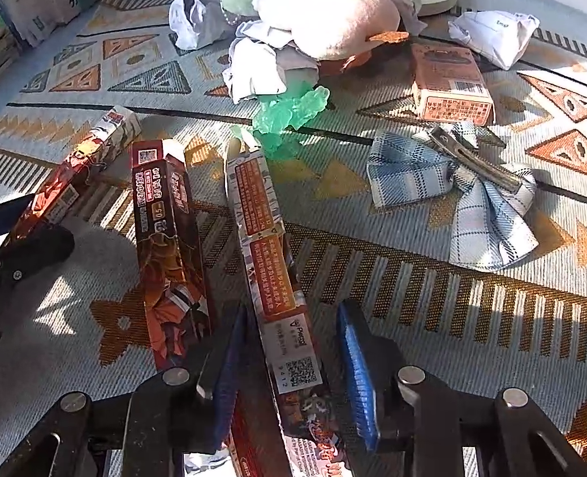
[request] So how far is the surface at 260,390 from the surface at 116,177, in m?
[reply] around 0.141 metres
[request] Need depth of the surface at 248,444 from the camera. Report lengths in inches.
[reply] around 4.1 inches
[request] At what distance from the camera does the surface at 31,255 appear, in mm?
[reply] around 131 millimetres
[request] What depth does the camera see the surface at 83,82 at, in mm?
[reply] around 250 millimetres
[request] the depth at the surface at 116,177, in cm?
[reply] around 17.9 centimetres
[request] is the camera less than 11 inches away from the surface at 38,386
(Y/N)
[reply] Y
